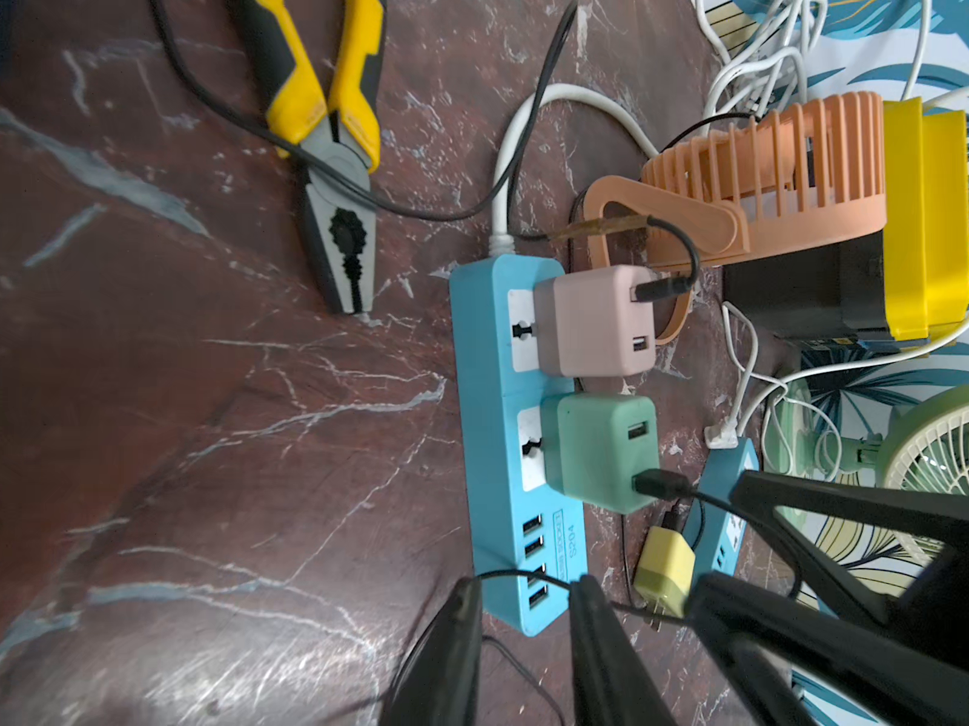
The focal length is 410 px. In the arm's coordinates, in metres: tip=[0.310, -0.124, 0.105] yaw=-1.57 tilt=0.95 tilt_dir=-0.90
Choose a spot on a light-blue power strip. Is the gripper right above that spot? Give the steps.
Light-blue power strip: at (527, 527)
Where the gripper would land: (351, 513)
Error right in the picture ≈ 0.068 m
Error up in the picture ≈ -0.014 m
Picture right, in the arm's axes = (cos(yaw), sin(yaw)) = (cos(-1.57), sin(-1.57)) = (0.001, -1.000)
Picture up, in the arm's axes = (-sin(yaw), cos(yaw)) = (1.000, 0.001)
Move = error right × picture right + error up × picture up = 0.068 × (0.001, -1.000) + (-0.014) × (1.000, 0.001) = (-0.014, -0.068) m
Target = tip + move = (0.310, -0.124) + (-0.014, -0.068) = (0.296, -0.192) m
Distance to move = √((-0.014)² + (-0.068)²) = 0.069 m
Lined up (within 0.02 m)? 0.069 ≥ 0.02, so no
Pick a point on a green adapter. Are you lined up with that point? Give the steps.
Green adapter: at (600, 437)
Where the gripper would land: (351, 513)
Error right in the picture ≈ 0.065 m
Error up in the picture ≈ 0.027 m
Picture right, in the arm's axes = (cos(yaw), sin(yaw)) = (cos(-1.57), sin(-1.57)) = (0.001, -1.000)
Picture up, in the arm's axes = (-sin(yaw), cos(yaw)) = (1.000, 0.001)
Move = error right × picture right + error up × picture up = 0.065 × (0.001, -1.000) + 0.027 × (1.000, 0.001) = (0.027, -0.065) m
Target = tip + move = (0.310, -0.124) + (0.027, -0.065) = (0.337, -0.189) m
Distance to move = √(0.027² + (-0.065)²) = 0.070 m
Lined up (within 0.02 m)? 0.070 ≥ 0.02, so no
